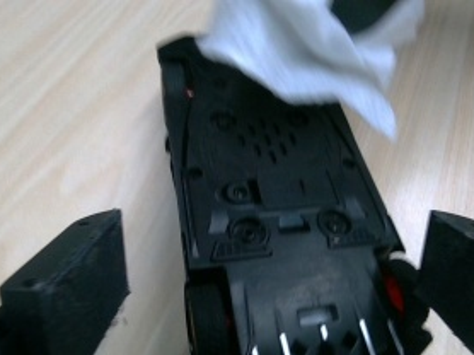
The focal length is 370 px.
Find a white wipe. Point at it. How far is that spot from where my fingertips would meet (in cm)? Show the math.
Where the fingertips would meet: at (272, 229), depth: about 11.4 cm
White wipe: at (282, 38), depth: about 10.7 cm
Ahead = object depth - fingertip depth = 10.7 - 11.4 = -0.7 cm
Right of the fingertips: about 0.2 cm
Down from the fingertips: about -5.6 cm
Total distance = sqrt(ahead^2 + right^2 + down^2) = sqrt((-0.7)^2 + 0.2^2 + (-5.6)^2) = 5.6 cm
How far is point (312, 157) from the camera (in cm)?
11.0
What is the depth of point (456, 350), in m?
0.128
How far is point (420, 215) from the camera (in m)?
0.152
